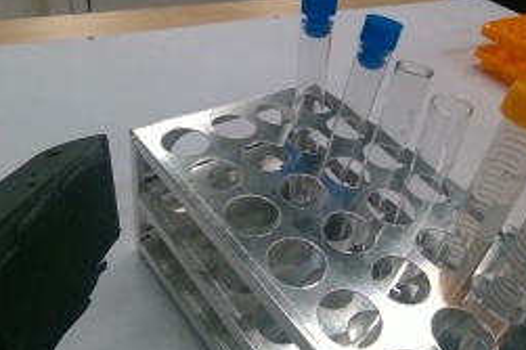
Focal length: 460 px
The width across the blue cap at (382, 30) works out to 14 millimetres.
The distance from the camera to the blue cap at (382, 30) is 182 millimetres.
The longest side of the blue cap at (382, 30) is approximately 22 millimetres.
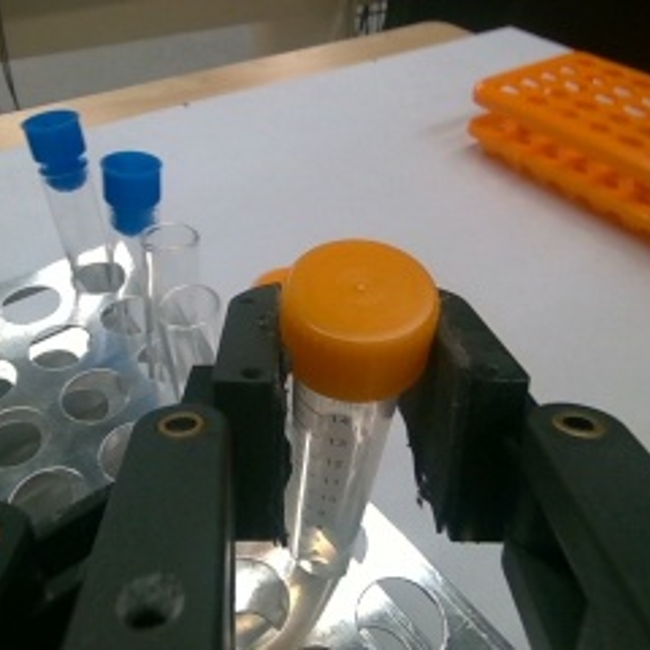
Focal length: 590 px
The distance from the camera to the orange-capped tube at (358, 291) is 94 millimetres.
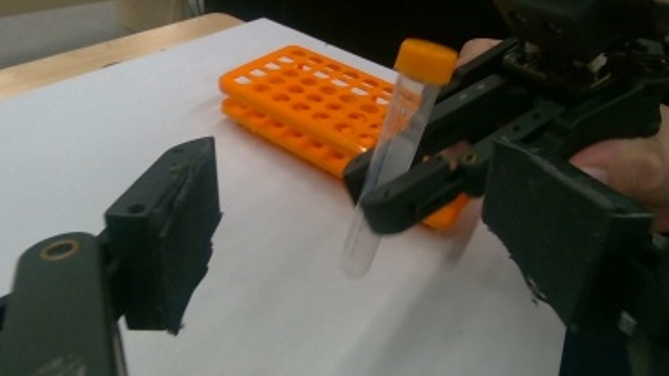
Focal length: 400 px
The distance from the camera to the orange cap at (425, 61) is 139 millimetres.
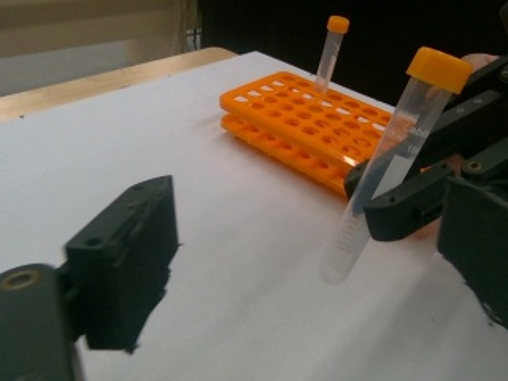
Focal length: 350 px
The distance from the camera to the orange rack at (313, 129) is 339 millimetres.
